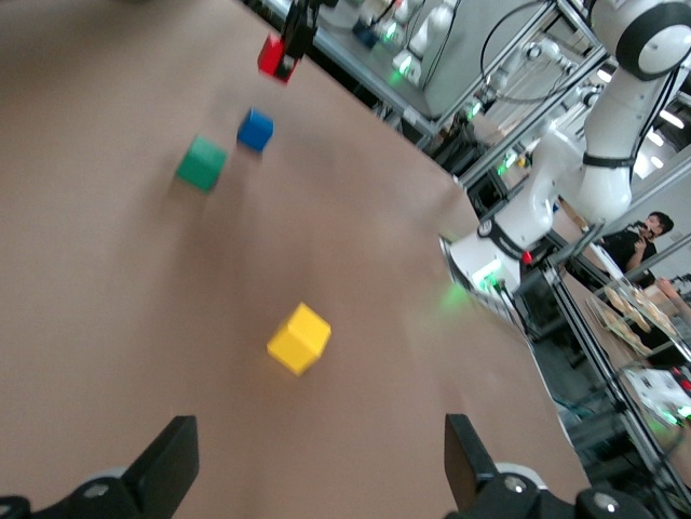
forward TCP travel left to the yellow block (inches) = 12
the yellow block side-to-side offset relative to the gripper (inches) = left: 2
